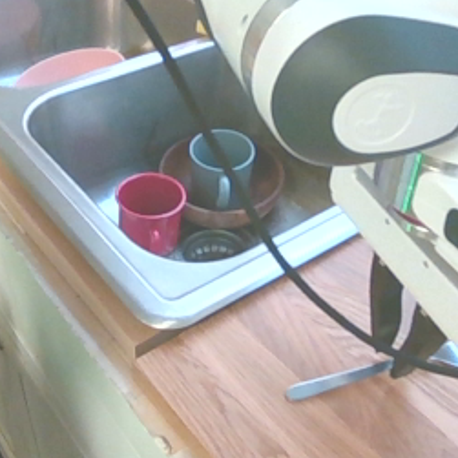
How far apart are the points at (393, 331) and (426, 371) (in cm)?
4.3
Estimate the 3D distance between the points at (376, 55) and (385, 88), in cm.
1.8
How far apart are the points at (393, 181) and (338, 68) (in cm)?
13.0
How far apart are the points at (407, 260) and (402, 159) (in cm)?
9.3
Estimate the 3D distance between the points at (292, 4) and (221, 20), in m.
0.069
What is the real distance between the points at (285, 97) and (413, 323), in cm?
24.1
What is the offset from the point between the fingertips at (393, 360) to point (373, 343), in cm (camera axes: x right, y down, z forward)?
-1.4, -1.1, 0.7
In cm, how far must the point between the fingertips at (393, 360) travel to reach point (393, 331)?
2.2
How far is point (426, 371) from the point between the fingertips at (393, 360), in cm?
3.2
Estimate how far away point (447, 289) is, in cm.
44.0
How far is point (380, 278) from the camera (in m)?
0.529
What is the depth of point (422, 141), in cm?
35.2
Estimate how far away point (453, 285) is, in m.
0.434
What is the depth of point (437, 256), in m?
0.449
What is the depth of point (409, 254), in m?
0.473
